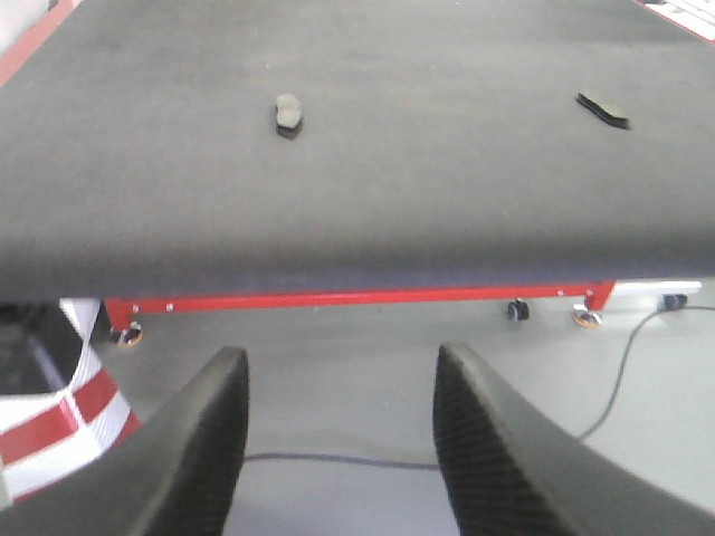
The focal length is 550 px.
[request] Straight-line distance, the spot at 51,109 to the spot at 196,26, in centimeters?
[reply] 38.9 cm
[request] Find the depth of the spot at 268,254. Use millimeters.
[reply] Approximately 556 mm.
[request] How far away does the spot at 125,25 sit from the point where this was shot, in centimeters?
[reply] Its depth is about 101.3 cm.
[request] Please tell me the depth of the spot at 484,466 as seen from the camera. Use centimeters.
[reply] Roughly 9.2 cm from the viewpoint.
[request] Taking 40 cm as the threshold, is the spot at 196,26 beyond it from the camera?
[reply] yep
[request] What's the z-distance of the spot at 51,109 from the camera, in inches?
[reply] Approximately 28.8 in.
